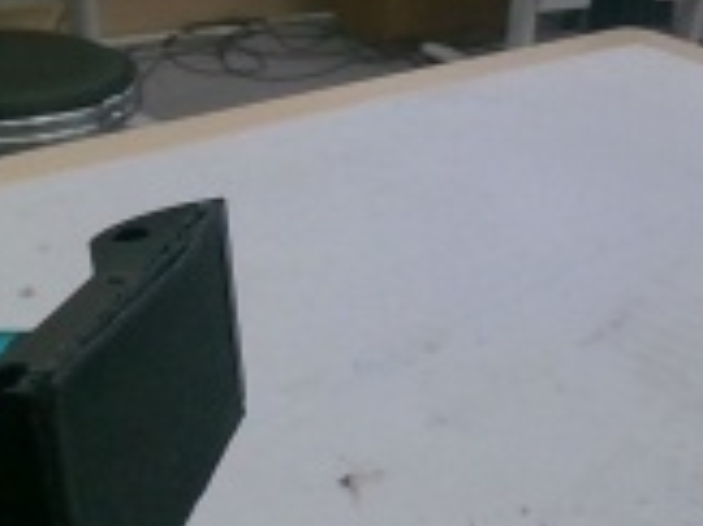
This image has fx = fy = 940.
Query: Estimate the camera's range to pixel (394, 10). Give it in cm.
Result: 270.7 centimetres
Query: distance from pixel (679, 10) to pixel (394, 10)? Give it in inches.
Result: 36.9 inches
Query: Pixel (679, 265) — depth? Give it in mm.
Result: 397 millimetres
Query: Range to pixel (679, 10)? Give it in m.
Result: 2.867 metres
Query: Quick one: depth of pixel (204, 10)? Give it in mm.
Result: 2907 millimetres
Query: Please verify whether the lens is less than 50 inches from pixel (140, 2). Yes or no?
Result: no
